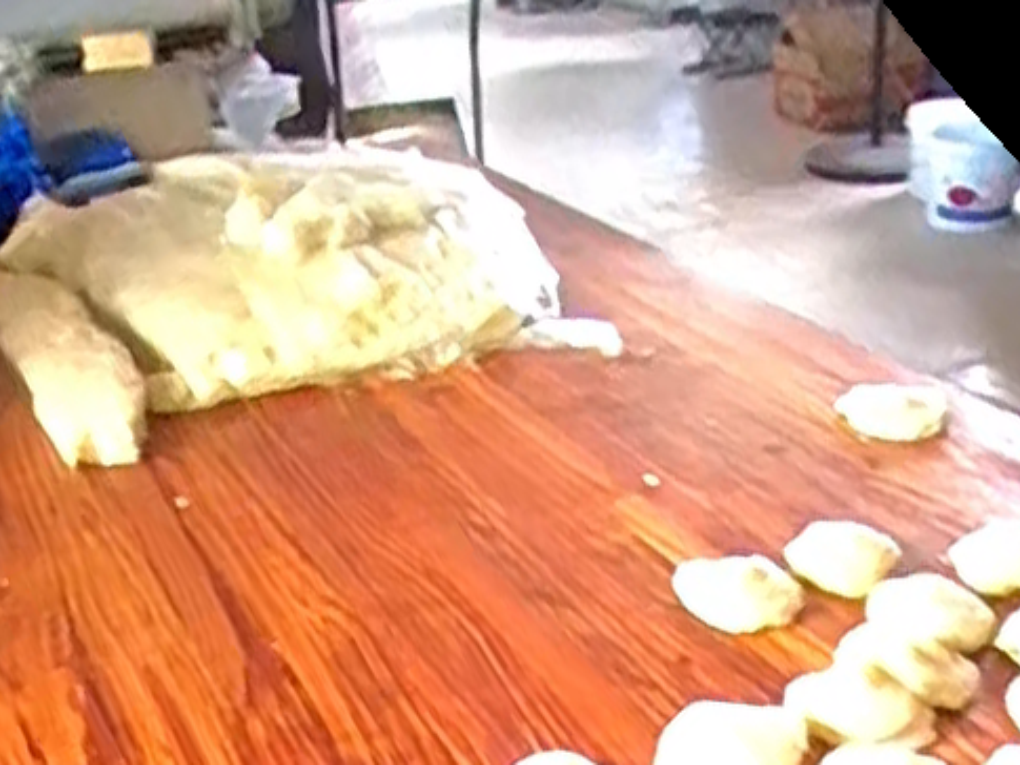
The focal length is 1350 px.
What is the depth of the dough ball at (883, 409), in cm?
127.9
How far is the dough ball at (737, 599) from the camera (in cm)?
100.2
